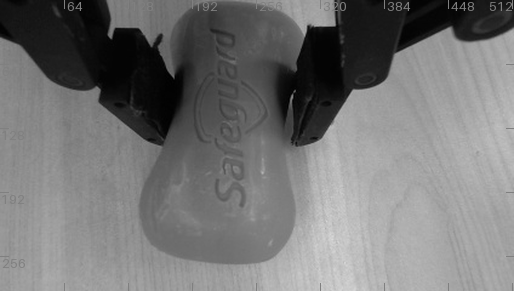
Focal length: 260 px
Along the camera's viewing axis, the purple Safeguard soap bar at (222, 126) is 3 inches out.
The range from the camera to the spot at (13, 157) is 4 inches.
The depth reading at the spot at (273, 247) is 3 inches.
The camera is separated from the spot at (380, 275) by 4 inches.
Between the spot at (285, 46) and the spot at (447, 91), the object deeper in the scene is the spot at (447, 91).
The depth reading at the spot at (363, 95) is 5 inches.
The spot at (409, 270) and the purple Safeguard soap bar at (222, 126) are 4 inches apart.
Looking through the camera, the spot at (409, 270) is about 4 inches away.
